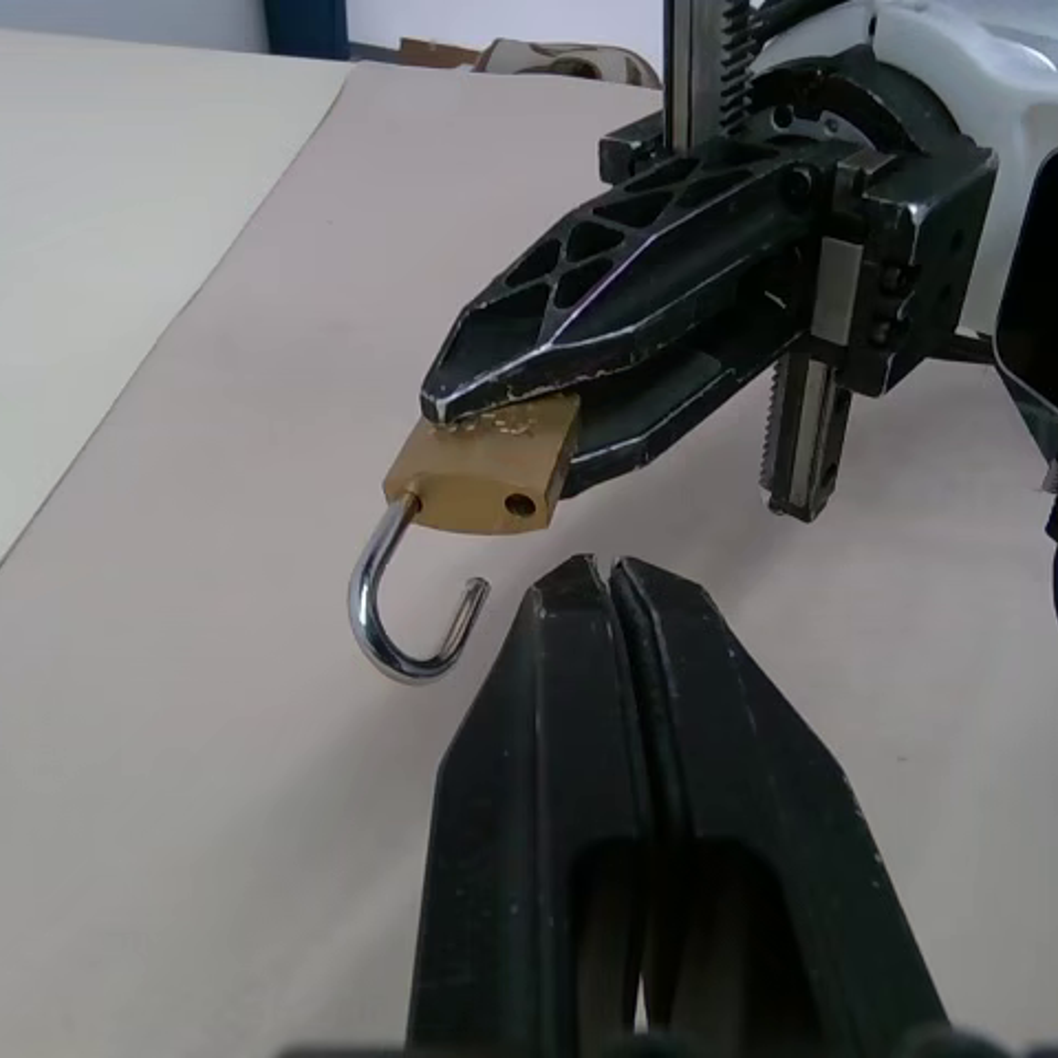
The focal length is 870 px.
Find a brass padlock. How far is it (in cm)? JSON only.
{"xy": [486, 474], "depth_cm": 11.9}
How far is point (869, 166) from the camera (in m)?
0.137
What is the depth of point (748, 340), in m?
0.149
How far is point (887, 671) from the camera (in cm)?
26.4
